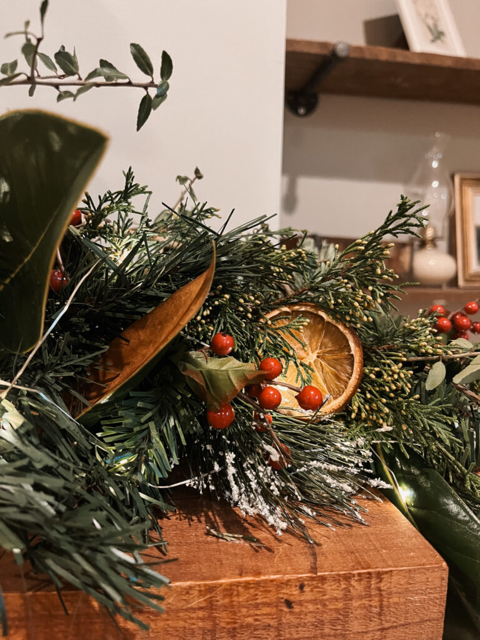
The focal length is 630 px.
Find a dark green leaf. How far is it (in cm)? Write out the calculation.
Position in the image: (218, 377)
Opposite edges: (182, 372), (262, 381)
Size in pixels = √((262 - 182)² + (381 - 372)²) = 81 px
Physical size ≈ 4.4 cm
Distance = focal length × physical size / size in pixels = 630 × 4.4 / 81 = 34.2 cm
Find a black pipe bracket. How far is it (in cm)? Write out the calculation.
Position in the image: (315, 81)
Opposite edges: (292, 112), (345, 42)
Size in pixels = √((345 - 292)² + (112 - 42)²) = 88 px
Physical size ≈ 15.6 cm
Distance = focal length × physical size / size in pixels = 630 × 15.6 / 88 = 111.7 cm
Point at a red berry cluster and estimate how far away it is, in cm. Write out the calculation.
Position in the image: (262, 398)
Opposite edges: (212, 338), (289, 458)
Size in pixels = √((289 - 212)² + (458 - 338)²) = 143 px
Physical size ≈ 8.6 cm
Distance = focal length × physical size / size in pixels = 630 × 8.6 / 143 = 37.9 cm
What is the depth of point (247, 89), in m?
0.66
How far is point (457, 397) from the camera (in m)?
0.47
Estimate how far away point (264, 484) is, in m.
0.39
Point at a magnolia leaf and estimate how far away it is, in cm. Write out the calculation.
Position in the image: (141, 346)
Opposite edges: (76, 415), (214, 247)
Size in pixels = √((214 - 76)² + (415 - 247)²) = 217 px
Physical size ≈ 12.3 cm
Distance = focal length × physical size / size in pixels = 630 × 12.3 / 217 = 35.7 cm
